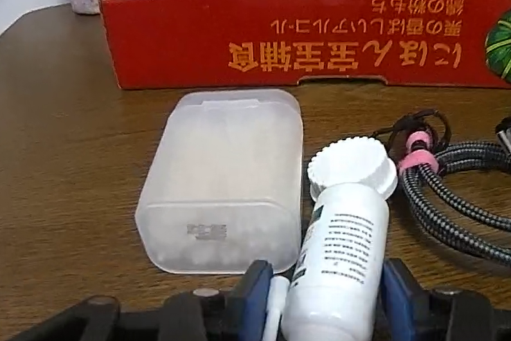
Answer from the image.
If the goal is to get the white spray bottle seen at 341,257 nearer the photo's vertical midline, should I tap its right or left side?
right
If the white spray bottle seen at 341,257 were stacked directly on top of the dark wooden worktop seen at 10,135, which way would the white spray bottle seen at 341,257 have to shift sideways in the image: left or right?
left
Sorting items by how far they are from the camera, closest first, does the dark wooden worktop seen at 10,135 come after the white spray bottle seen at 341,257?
yes
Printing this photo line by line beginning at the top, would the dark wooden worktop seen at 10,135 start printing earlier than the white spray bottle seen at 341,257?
yes
